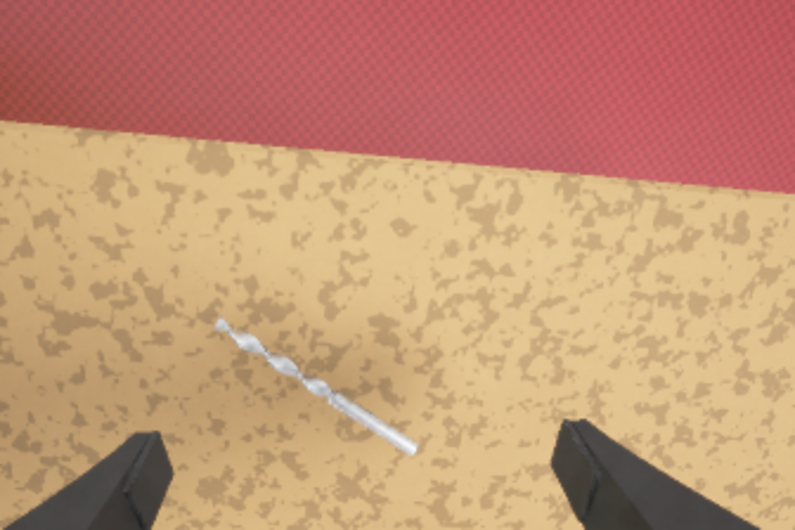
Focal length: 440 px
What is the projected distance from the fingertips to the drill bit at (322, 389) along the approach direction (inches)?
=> about 1.1 inches
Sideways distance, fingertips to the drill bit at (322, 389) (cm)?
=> 1.1 centimeters to the left
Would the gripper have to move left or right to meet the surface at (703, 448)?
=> right
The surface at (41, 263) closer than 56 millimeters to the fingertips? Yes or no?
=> no
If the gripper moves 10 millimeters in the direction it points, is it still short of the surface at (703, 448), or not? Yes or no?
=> yes
